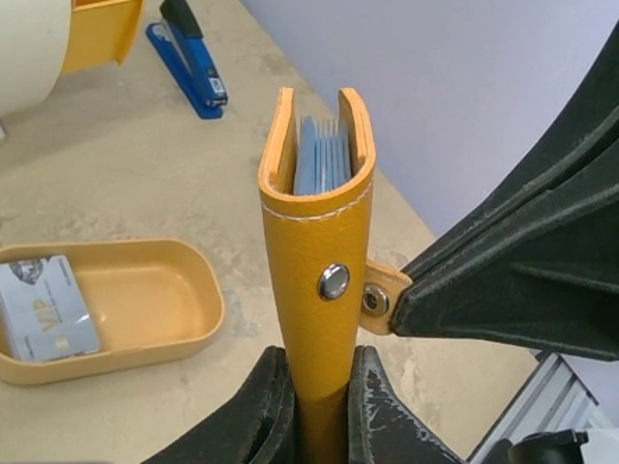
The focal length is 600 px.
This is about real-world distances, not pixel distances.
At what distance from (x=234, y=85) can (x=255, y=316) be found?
0.337 meters

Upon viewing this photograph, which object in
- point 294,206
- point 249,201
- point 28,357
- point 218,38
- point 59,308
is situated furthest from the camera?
point 218,38

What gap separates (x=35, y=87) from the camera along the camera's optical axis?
48.9 centimetres

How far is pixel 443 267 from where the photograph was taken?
0.532ft

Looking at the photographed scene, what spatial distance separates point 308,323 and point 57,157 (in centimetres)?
55.0

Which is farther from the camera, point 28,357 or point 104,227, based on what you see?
point 104,227

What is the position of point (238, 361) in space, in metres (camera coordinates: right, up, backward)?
(-0.065, -0.120, -0.557)

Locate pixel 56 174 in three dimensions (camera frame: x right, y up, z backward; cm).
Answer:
(-23.4, 5.3, -58.2)

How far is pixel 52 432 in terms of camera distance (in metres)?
0.448

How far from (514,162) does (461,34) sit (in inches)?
6.82

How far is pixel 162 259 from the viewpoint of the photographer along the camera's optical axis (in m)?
0.566

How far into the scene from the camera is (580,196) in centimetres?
15.8

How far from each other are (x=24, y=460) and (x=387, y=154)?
1.958 ft

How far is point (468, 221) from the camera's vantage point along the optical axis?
170 mm

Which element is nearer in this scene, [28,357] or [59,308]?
[28,357]

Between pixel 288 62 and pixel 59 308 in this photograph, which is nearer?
pixel 59 308

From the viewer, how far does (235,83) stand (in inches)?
31.55

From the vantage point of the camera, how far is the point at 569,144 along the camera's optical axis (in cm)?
17.2

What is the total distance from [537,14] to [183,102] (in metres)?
0.423

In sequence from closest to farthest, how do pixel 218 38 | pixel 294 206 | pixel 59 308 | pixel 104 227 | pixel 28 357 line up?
pixel 294 206 → pixel 28 357 → pixel 59 308 → pixel 104 227 → pixel 218 38

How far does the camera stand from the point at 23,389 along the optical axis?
0.456 meters

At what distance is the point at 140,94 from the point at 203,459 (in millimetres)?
672

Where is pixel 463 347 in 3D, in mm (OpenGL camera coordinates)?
(190, -142, -721)
